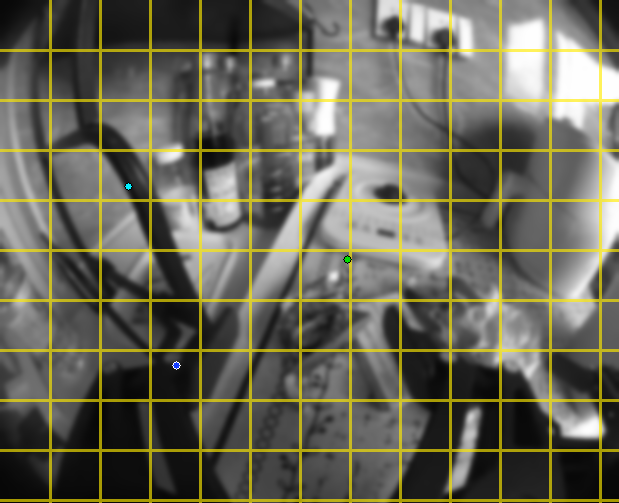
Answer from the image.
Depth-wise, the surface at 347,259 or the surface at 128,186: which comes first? The surface at 128,186.
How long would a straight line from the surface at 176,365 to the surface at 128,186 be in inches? Roughly 2.8 inches.
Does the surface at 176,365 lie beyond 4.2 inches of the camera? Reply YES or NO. NO.
